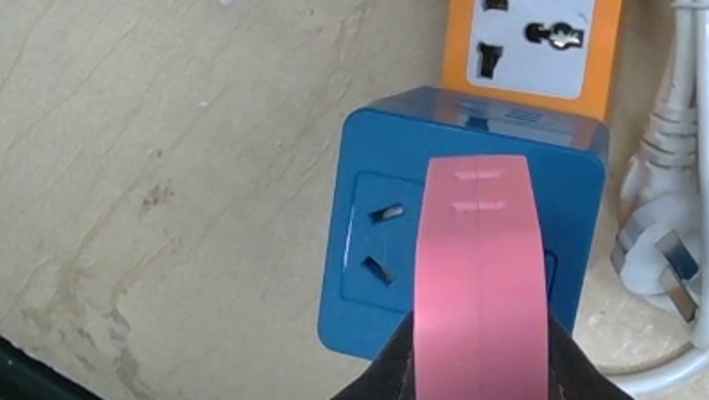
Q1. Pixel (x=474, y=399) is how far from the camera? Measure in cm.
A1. 9.6 cm.

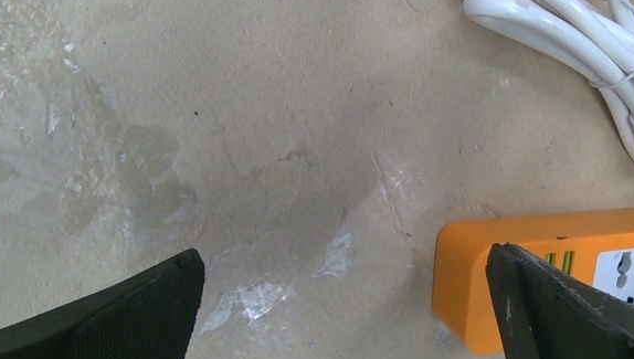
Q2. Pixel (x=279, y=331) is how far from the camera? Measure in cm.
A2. 20.3 cm.

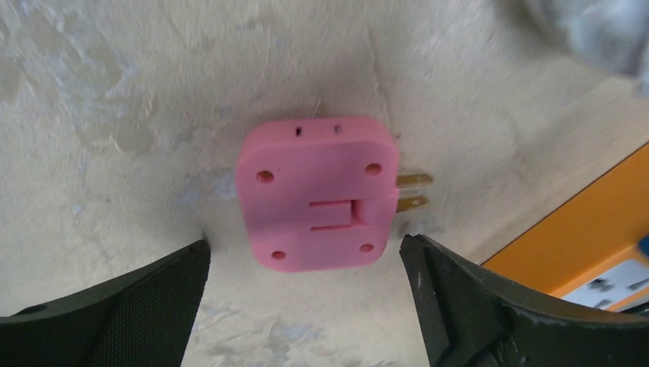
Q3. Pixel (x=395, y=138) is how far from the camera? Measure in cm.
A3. 12.3 cm.

